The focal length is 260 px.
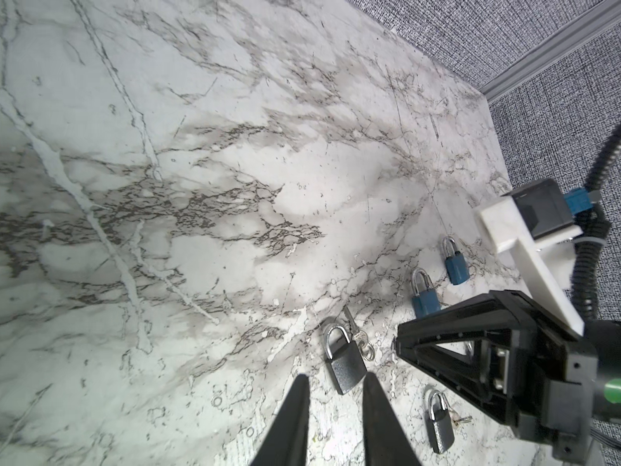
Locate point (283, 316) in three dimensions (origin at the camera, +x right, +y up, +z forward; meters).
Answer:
(-0.021, -0.063, 0.211)

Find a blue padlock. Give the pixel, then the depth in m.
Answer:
[427,300], 0.287 m

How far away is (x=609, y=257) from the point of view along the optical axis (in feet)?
1.558

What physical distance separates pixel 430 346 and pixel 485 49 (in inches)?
25.01

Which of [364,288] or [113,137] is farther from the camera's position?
[364,288]

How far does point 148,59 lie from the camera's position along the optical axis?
0.208 m

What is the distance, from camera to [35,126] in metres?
0.166

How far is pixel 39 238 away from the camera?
0.154m

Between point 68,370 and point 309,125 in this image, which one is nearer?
point 68,370

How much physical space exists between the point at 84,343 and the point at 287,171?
0.580ft

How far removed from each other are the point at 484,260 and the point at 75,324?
0.489 metres

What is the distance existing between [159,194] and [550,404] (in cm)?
26.4

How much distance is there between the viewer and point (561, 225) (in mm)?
144

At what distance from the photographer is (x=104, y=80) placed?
0.622 feet

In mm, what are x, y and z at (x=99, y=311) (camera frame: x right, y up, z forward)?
(-118, -41, 158)

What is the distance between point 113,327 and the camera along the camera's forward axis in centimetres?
15.9

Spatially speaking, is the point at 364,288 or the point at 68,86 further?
the point at 364,288

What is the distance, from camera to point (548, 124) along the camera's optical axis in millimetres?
558
